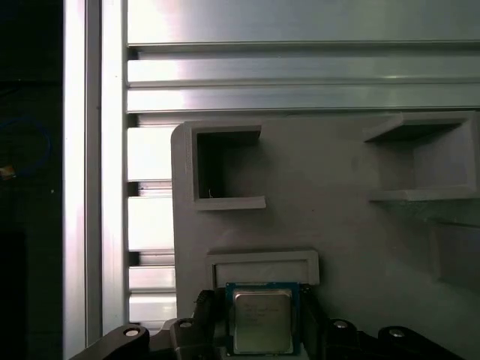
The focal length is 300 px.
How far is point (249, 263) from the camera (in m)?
0.154
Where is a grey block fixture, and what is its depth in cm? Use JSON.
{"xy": [429, 150], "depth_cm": 15.0}
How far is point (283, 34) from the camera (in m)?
0.175
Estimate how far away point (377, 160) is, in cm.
16.5
